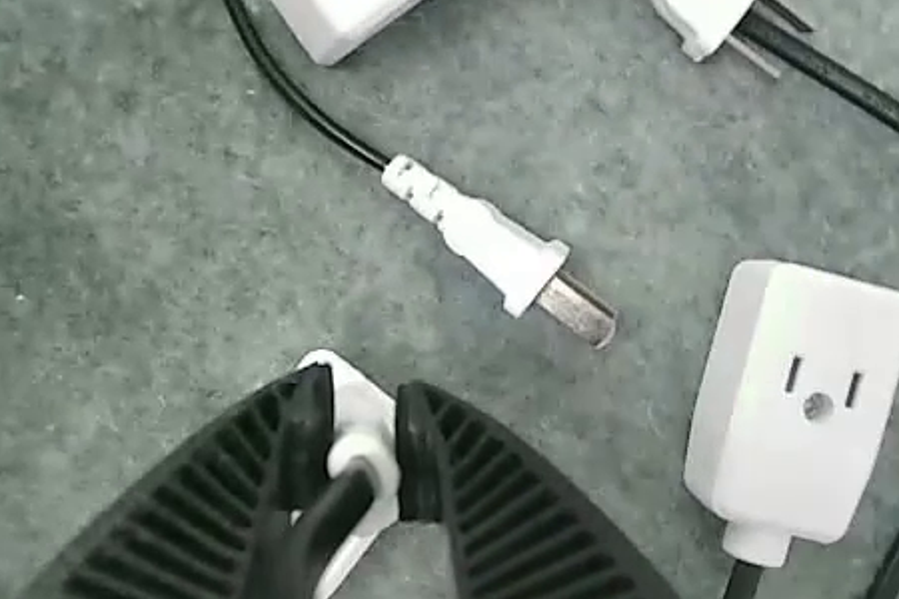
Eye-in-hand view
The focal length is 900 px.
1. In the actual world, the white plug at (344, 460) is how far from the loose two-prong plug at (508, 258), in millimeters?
61 mm
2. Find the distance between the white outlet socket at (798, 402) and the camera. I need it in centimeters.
16.7 cm
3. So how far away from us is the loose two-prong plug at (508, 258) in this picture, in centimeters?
17.0 cm
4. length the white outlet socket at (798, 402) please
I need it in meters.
0.057 m
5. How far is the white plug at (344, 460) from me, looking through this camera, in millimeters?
123 mm
